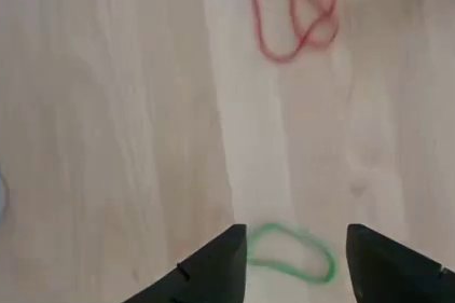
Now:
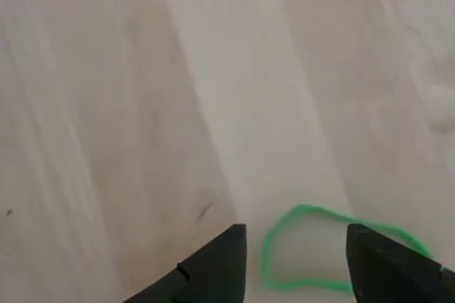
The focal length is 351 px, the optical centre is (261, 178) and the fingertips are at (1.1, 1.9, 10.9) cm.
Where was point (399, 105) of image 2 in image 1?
[336, 171]
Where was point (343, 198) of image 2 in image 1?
[295, 222]
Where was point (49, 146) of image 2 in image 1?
[137, 170]
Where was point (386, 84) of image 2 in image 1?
[331, 158]
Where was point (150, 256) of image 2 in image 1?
[186, 246]
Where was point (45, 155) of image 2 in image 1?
[135, 176]
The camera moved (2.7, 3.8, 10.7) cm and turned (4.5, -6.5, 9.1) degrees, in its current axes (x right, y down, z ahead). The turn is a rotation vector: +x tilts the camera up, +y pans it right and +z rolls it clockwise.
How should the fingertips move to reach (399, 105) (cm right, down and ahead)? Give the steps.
Match in image 1: (336, 171)
Lens distortion: small
With the camera's turn undone = (336, 171) rotated by (-4.5, 6.5, -9.1) degrees = (379, 183)
Parallax in y = 183 − 105 = 78 px
Pixels from centre = 183 − 178 = 5 px
Depth = (focal length × move down − pixels from centre × move ahead) ÷ parallax = (351 × 3.8 − 5 × 10.7) ÷ 78 = (1333.8 − 53.5) ÷ 78 = 1280.3 ÷ 78 = 16.4 cm
Right of the camera = (x − centre x) × depth ÷ focal length = (399 − 261) × 16.4 ÷ 351 = 6.4 cm
Down from the camera = (y − centre y) × depth ÷ focal length = (105 − 178) × 16.4 ÷ 351 = -3.4 cm
From the fingertips = (right, down, depth) − fingertips = (6.4, -3.4, 16.4) − (1.1, 1.9, 10.9) = (5.3, -5.3, 5.5) cm
Between the fingers? no
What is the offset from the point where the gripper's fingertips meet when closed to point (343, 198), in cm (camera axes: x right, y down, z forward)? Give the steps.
Match in image 1: (295, 222)
Lens distortion: small
With the camera's turn undone = (295, 222) rotated by (-4.5, 6.5, -9.1) degrees = (345, 242)
Parallax in y = 242 − 198 = 44 px
Pixels from centre = 242 − 178 = 64 px
Depth = (focal length × move down − pixels from centre × move ahead) ÷ parallax = (351 × 3.8 − 64 × 10.7) ÷ 44 = (1333.8 − 684.8) ÷ 44 = 649 ÷ 44 = 14.8 cm
Right of the camera = (x − centre x) × depth ÷ focal length = (343 − 261) × 14.8 ÷ 351 = 3.5 cm
Down from the camera = (y − centre y) × depth ÷ focal length = (198 − 178) × 14.8 ÷ 351 = 0.8 cm
From the fingertips = (right, down, depth) − fingertips = (3.5, 0.8, 14.8) − (1.1, 1.9, 10.9) = (2.4, -1.1, 3.9) cm
Between the fingers? no
